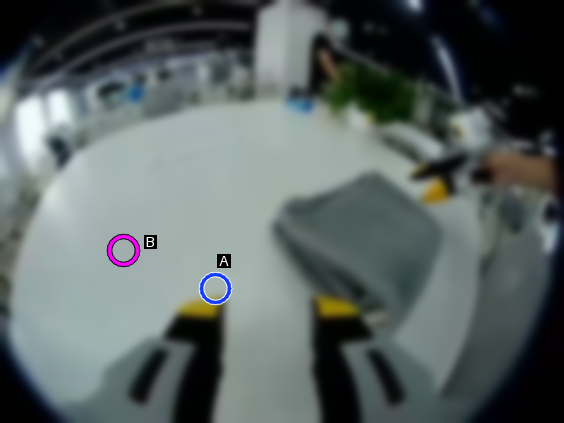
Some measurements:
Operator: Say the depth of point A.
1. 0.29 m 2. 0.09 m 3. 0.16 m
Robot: 3
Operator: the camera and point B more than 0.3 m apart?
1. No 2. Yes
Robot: 1
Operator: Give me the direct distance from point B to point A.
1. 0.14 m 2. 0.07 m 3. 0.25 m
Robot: 1
